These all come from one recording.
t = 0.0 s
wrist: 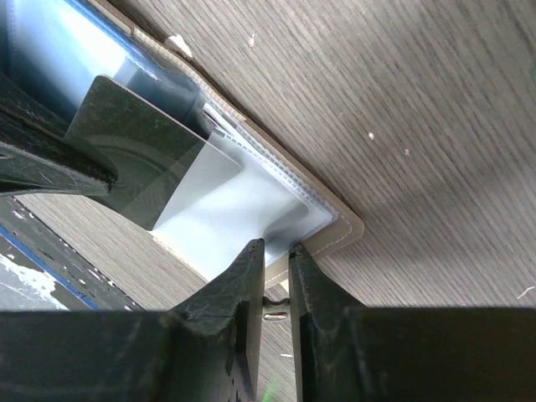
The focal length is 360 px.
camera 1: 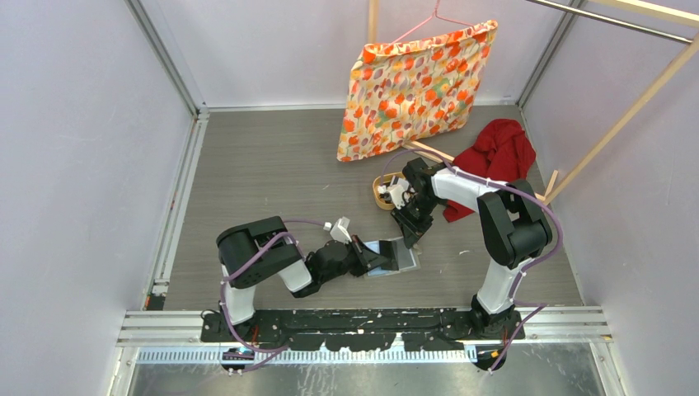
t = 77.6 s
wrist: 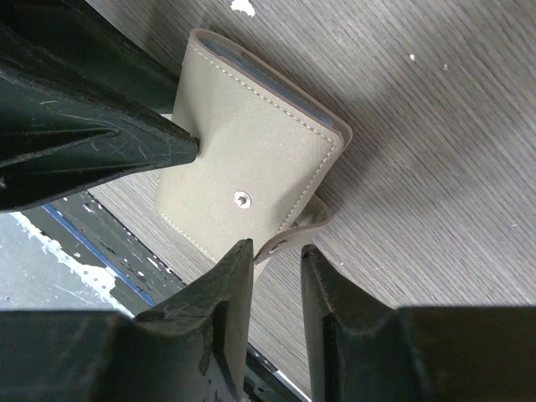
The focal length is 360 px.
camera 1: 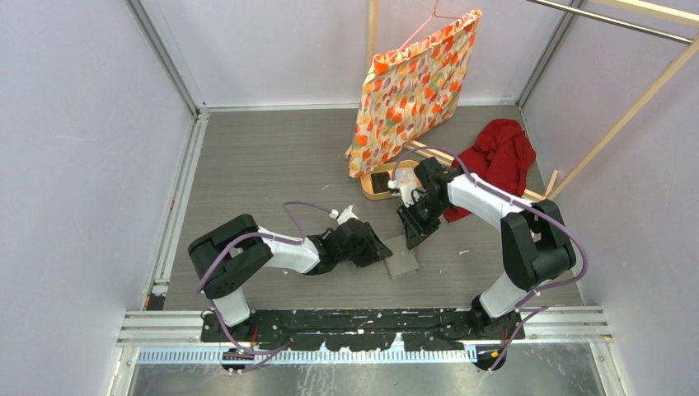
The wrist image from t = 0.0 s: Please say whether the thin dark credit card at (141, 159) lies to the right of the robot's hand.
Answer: no
